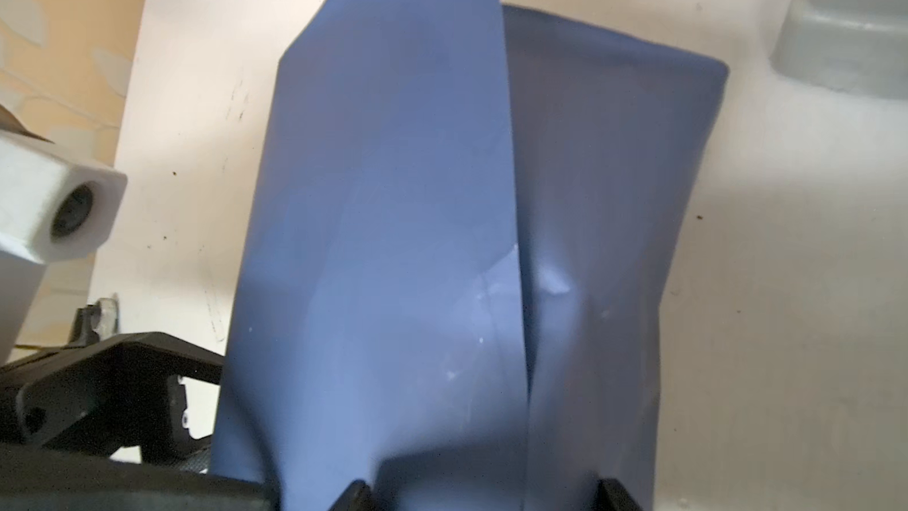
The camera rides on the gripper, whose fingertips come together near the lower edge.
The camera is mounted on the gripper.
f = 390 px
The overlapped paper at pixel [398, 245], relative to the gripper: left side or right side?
Left.
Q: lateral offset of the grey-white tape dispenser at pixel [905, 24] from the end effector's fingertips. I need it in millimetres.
99 millimetres right.
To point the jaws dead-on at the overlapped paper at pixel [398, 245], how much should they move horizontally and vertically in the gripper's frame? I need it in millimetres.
20 millimetres left / 55 millimetres up.
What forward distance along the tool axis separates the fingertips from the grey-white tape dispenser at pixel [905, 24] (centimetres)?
4.4 centimetres.
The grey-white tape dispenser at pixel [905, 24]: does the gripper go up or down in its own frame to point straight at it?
Up.
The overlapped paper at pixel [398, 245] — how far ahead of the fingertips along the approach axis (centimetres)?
2.2 centimetres.
